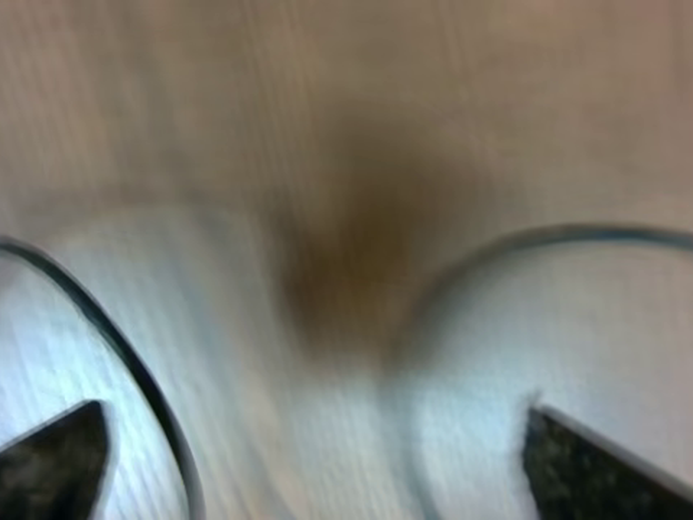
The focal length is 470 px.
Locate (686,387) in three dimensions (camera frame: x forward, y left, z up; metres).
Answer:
(0.145, -0.102, -0.038)

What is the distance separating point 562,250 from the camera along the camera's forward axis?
13.9cm

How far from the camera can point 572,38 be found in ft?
0.43

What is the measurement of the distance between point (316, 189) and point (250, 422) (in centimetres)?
7.4

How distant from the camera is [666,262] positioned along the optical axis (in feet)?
0.46

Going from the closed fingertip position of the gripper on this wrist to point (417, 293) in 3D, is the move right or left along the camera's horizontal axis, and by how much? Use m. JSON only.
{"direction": "right", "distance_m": 0.027}

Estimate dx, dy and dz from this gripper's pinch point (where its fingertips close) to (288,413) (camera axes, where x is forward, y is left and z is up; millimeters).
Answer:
(49, 12, -14)

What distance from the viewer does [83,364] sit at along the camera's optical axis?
0.14 m

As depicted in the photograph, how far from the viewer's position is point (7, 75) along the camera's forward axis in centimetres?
13.1

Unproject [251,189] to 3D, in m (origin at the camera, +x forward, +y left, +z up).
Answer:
(0.135, 0.028, 0.020)

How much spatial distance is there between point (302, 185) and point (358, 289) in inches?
1.36

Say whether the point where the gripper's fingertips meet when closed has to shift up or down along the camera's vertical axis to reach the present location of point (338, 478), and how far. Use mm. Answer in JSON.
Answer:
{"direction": "down", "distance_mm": 35}

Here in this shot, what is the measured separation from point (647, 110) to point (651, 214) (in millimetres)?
29

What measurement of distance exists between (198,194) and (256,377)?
5.8cm

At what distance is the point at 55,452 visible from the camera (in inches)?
2.90

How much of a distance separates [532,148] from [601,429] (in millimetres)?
88

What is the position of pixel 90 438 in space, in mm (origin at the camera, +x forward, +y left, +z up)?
(85, 48, -34)

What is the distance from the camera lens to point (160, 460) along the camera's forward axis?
0.478 ft

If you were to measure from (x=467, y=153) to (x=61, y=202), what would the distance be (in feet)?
0.39

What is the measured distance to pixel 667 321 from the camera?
0.14m

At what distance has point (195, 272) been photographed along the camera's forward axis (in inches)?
5.44

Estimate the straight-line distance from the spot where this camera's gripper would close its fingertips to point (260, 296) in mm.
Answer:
54
